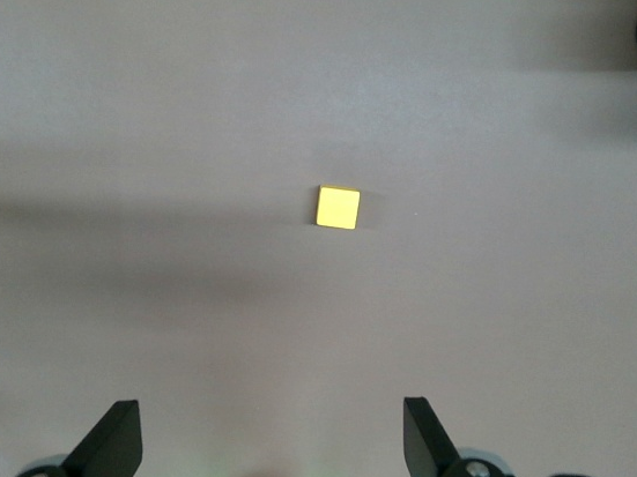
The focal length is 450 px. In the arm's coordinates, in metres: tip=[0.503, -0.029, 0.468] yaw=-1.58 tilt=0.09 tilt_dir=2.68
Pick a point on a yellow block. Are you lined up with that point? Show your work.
Yellow block: pixel (339, 201)
Where the gripper would land: (303, 222)
Gap right in the picture ≈ 0.047 m
Gap up in the picture ≈ 0.032 m
Picture right, in the arm's axes = (cos(yaw), sin(yaw)) = (cos(-1.58), sin(-1.58)) = (-0.009, -1.000)
Picture up, in the arm's axes = (-sin(yaw), cos(yaw)) = (1.000, -0.009)
Move = gap right · picture right + gap up · picture up = 0.047 · (-0.009, -1.000) + 0.032 · (1.000, -0.009) = (0.032, -0.047) m
New position = tip + move = (0.503, -0.029) + (0.032, -0.047) = (0.535, -0.076) m
Length of the move = √(0.032² + (-0.047)²) = 0.057 m
Lined up (within 0.02 m)? 0.057 ≥ 0.02, so no
